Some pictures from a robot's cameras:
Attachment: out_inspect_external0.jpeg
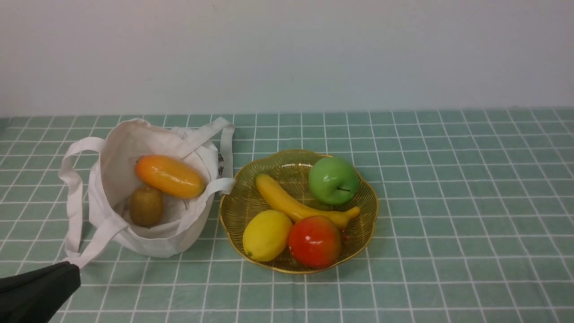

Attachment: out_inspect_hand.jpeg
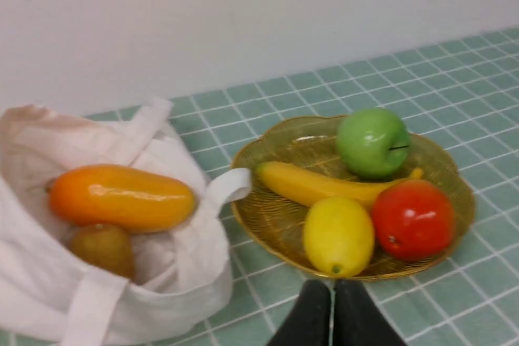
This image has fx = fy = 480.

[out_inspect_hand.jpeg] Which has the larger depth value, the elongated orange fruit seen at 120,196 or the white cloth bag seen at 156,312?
elongated orange fruit

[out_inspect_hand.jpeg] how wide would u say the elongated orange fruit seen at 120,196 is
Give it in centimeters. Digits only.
5.0

